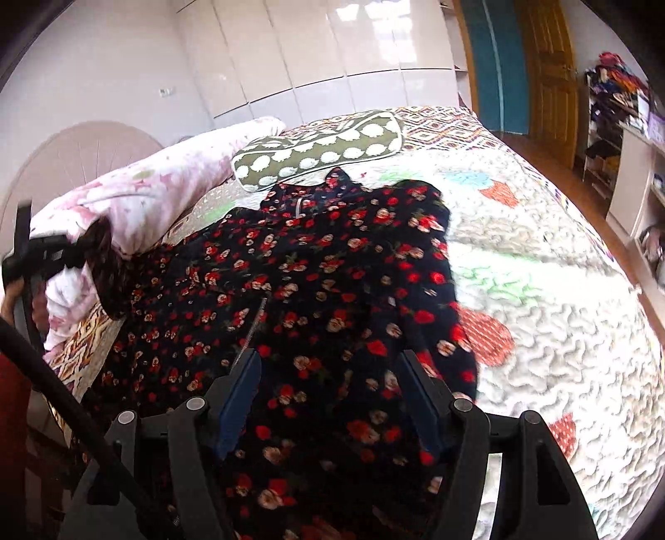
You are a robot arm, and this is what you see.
Compute the depth difference, the pink floral blanket at <158, 195> minus the white quilt at <540, 299>. In cm, please. Roughly is fine. Tell me briefly.
=> Around 33 centimeters, I think.
What distance separates the surface at <311, 115> from the camera in cm? Roughly is fine. Answer in a sentence.
=> It's about 178 centimeters away.
does the camera sit more than 10 centimeters from the surface at <439, 224>
True or false?
=> True.
